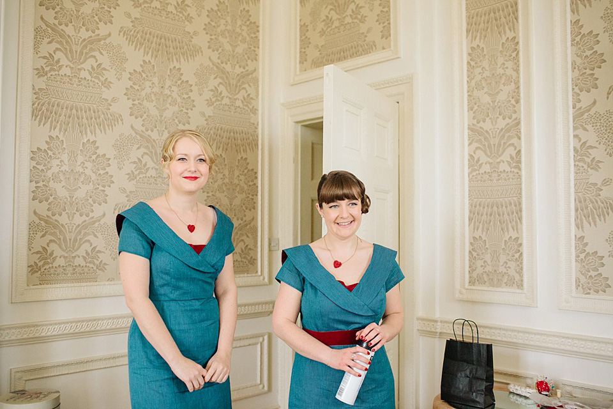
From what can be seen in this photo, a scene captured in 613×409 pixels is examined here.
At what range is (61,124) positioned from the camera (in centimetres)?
267

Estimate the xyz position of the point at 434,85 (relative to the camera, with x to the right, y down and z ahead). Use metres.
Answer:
(0.70, -0.65, 2.88)

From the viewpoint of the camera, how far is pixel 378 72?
3.15 meters

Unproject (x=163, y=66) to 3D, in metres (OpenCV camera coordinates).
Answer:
(-0.83, -0.80, 3.08)

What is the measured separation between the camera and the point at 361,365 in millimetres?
1592

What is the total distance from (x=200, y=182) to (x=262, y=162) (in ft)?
5.59

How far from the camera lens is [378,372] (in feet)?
5.84

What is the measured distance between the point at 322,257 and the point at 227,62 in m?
2.02

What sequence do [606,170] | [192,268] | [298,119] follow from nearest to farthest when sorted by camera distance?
[192,268], [606,170], [298,119]

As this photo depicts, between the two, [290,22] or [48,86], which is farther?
[290,22]

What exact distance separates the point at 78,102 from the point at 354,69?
160cm

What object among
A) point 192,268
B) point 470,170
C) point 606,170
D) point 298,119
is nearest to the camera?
point 192,268

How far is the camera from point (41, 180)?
259cm

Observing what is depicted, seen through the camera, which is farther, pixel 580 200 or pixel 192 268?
pixel 580 200

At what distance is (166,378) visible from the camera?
178cm

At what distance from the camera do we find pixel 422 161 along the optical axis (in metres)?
2.90

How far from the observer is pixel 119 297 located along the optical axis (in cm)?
283

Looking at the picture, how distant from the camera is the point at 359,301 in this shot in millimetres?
1738

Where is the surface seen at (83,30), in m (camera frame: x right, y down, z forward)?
(-1.16, -0.90, 2.76)

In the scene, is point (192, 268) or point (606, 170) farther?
point (606, 170)

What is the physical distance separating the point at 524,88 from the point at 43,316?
258 centimetres

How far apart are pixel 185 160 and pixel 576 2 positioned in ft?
6.31

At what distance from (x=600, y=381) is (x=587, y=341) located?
18 cm
